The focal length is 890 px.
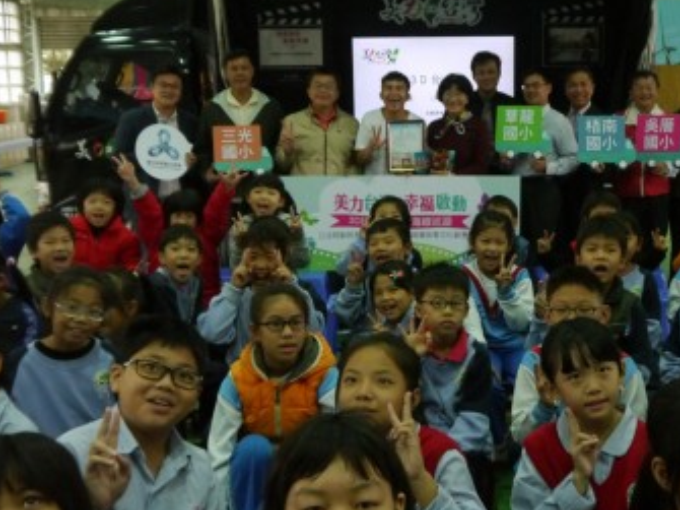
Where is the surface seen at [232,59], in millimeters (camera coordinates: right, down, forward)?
(-728, -1341, 6290)

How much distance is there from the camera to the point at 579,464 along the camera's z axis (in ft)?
7.41

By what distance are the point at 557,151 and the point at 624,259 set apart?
2.22 meters

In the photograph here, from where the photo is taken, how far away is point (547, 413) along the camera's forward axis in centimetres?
298

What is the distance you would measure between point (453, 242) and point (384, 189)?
1.78ft

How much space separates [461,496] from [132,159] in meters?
4.43

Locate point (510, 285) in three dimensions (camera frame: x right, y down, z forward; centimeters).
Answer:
(83, 15, 431)

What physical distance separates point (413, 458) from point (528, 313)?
2.19m

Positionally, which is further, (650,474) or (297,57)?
(297,57)

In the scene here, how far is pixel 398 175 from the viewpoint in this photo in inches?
220

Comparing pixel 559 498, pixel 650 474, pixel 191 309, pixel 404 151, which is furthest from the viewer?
pixel 404 151

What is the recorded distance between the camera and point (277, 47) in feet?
24.3

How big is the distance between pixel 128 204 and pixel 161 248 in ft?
4.51

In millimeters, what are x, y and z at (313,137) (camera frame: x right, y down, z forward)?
(-172, -807, 6200)

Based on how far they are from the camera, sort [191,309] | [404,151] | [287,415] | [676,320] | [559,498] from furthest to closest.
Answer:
[404,151] > [191,309] > [676,320] > [287,415] > [559,498]

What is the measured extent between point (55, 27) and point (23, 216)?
2041 centimetres

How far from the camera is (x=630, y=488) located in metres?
2.44

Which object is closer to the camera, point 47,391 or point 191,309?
point 47,391

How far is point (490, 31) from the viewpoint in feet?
24.1

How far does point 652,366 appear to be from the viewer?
3.76 metres

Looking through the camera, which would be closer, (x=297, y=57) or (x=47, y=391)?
(x=47, y=391)

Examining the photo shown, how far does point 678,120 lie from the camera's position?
19.4 feet

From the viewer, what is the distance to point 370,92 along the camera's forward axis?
7603 mm
